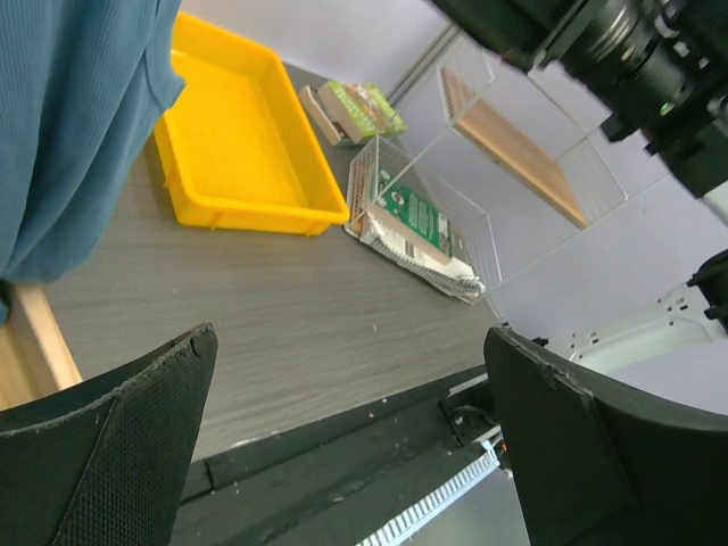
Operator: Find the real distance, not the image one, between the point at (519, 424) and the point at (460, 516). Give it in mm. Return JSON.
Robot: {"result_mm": 520}
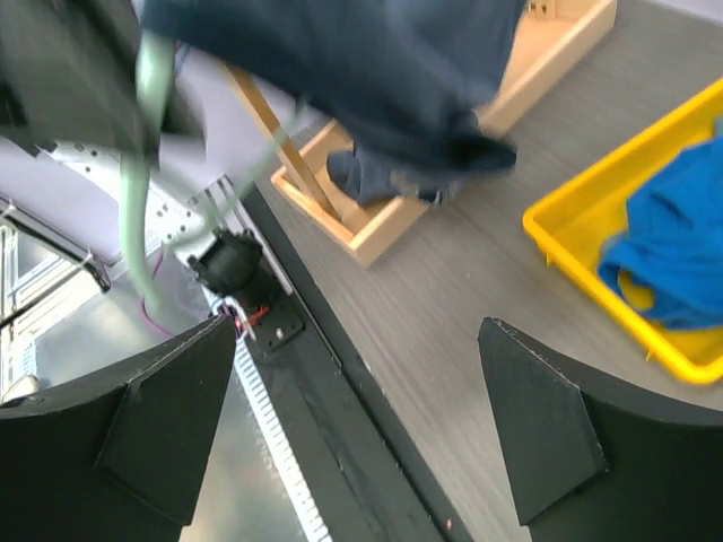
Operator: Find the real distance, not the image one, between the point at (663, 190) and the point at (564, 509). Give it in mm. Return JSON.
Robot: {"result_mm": 465}
